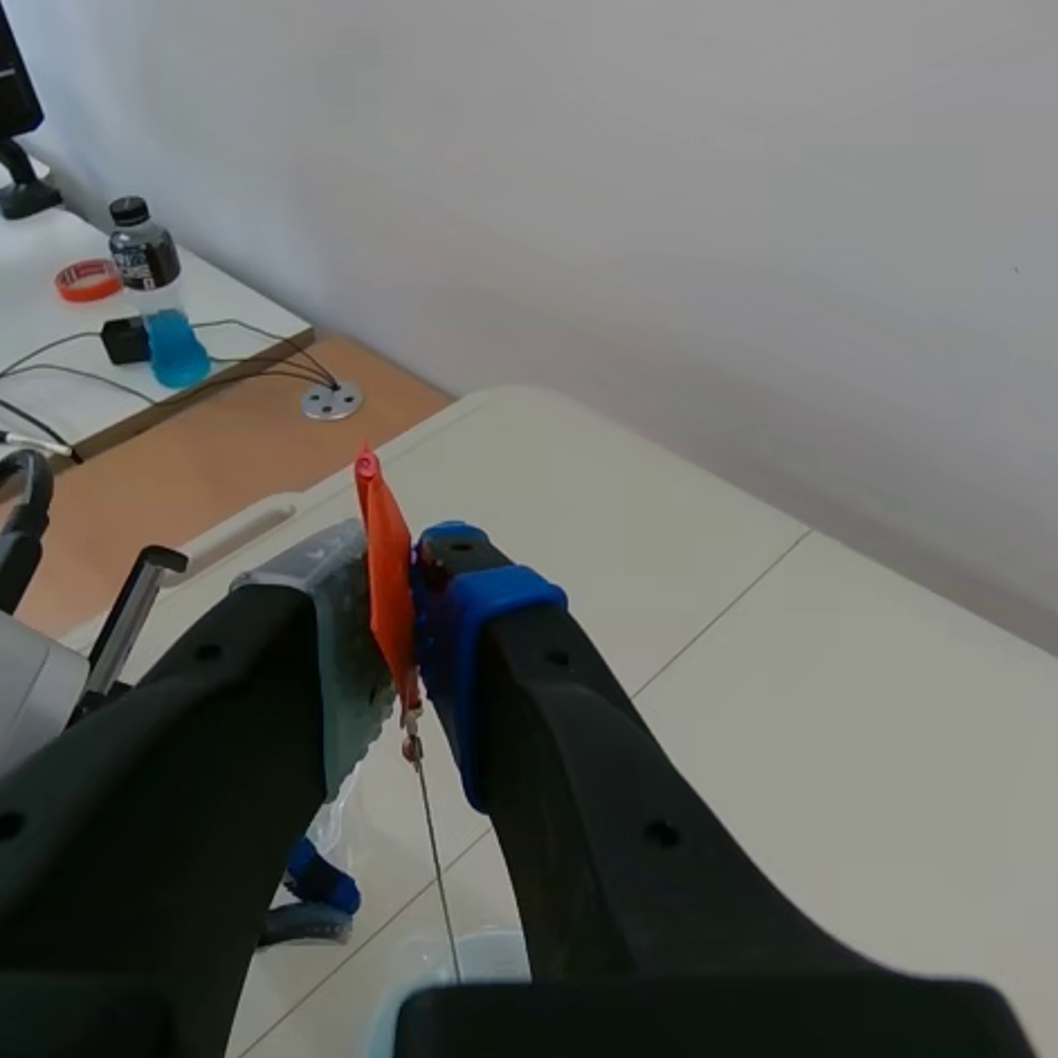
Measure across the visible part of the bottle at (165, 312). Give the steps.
True span ≈ 22.7 cm
Endpoints: (125, 199), (191, 385)
Span in pixels = √((191 - 125)² + (385 - 199)²) = 197 px
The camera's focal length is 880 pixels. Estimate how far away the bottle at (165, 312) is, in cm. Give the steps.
Depth = focal length × true span / span in pixels = 880 × 22.7 / 197 = 101.4 cm
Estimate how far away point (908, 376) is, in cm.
62.4
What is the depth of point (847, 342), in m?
0.644
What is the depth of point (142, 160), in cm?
131.1
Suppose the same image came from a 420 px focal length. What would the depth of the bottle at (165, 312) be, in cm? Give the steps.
Depth = focal length × true span / span in pixels = 420 × 22.7 / 197 = 48.4 cm
